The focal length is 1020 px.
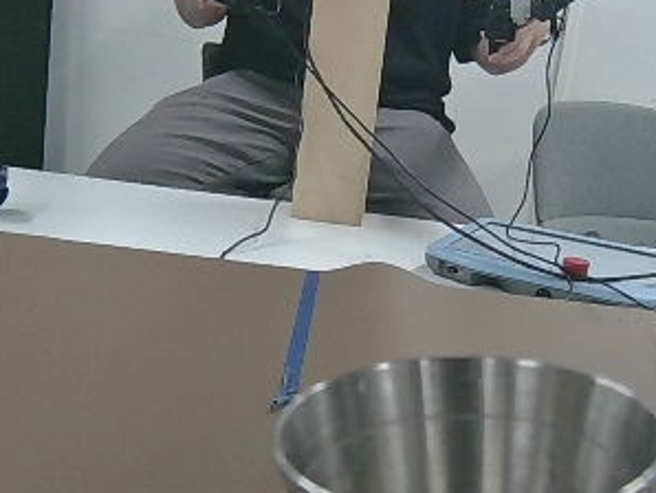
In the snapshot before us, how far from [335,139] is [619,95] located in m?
1.482

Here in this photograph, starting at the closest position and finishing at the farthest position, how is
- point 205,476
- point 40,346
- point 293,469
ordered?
point 293,469
point 205,476
point 40,346

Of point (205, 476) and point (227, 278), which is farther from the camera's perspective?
point (227, 278)

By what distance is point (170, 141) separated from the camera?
153.4cm

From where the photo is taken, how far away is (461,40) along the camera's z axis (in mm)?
1728

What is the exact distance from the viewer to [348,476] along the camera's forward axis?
0.152 metres

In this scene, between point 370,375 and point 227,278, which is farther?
point 227,278

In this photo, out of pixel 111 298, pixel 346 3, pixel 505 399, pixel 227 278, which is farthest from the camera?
pixel 346 3

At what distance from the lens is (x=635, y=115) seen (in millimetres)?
2180

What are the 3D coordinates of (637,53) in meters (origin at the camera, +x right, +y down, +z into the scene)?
(0.777, -0.485, 2.539)

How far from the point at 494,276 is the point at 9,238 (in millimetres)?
550

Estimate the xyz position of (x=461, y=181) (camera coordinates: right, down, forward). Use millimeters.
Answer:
(204, -99, 1559)

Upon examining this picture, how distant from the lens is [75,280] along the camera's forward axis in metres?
0.651

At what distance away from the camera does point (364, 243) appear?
125.9 cm

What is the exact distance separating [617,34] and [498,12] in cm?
115.7

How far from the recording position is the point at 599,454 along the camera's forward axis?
0.148 metres

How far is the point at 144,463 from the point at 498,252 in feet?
2.412

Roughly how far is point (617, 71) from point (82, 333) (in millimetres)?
2223

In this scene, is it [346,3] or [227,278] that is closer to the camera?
[227,278]

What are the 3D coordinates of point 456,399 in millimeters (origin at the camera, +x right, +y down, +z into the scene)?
(20, 24, 157)

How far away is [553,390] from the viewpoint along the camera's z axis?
6.02 inches

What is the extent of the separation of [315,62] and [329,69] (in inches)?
0.72

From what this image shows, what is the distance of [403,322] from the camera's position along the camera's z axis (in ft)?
2.095
